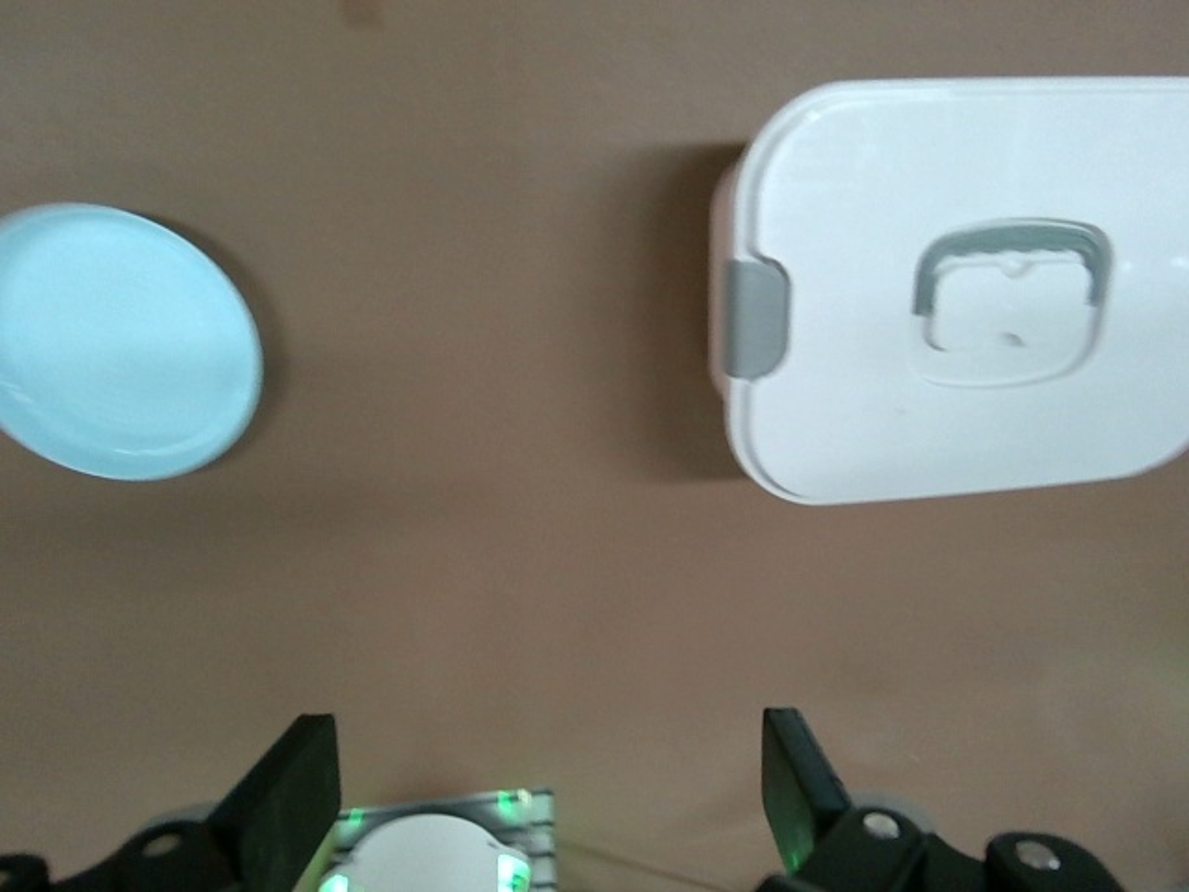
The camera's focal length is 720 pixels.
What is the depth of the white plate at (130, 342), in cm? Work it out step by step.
Actual span ≈ 18.4 cm
Edge pixels: (130, 214), (130, 478)
Span in the image = 478 - 214 = 264 px
Depth = focal length · actual span / span in the image = 720 · 18.4 / 264 = 50.2 cm
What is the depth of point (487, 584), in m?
0.596
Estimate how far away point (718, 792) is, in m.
0.702
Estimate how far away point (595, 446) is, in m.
0.571
